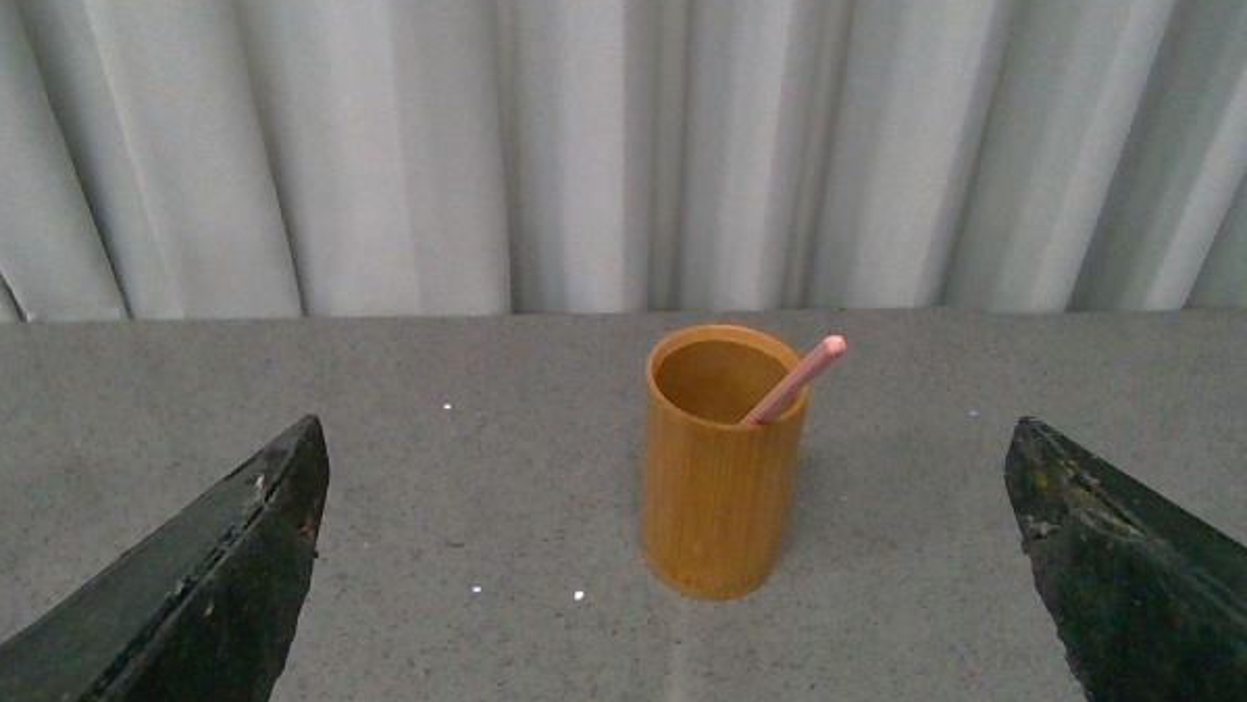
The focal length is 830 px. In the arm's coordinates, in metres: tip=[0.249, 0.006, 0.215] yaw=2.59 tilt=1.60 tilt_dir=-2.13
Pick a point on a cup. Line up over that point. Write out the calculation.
Cup: pixel (717, 490)
Where the gripper would land: below the picture
Offset right in the picture ≈ 0.052 m
Offset up in the picture ≈ 0.223 m
Picture right, in the arm's axes = (cos(yaw), sin(yaw)) = (cos(2.59), sin(2.59)) = (-0.852, 0.524)
Picture up, in the arm's axes = (-sin(yaw), cos(yaw)) = (-0.524, -0.852)
Move = offset right × picture right + offset up × picture up = 0.052 × (-0.852, 0.524) + 0.223 × (-0.524, -0.852) = (-0.161, -0.163) m
New position = tip + move = (0.249, 0.006) + (-0.161, -0.163) = (0.088, -0.157) m
Length of the move = √((-0.161)² + (-0.163)²) = 0.229 m
Lined up before the move (within 0.02 m)? 0.229 ≥ 0.02, so no
